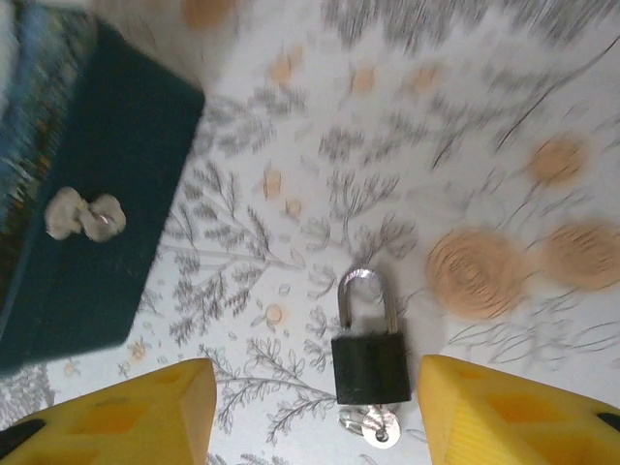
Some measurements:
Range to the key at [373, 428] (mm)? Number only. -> 169
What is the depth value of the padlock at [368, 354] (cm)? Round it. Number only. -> 16
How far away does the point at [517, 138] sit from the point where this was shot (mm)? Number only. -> 157
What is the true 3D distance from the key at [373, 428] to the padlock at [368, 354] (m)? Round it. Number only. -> 0.04
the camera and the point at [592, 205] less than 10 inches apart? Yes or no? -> Yes
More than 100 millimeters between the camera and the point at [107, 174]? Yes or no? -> Yes
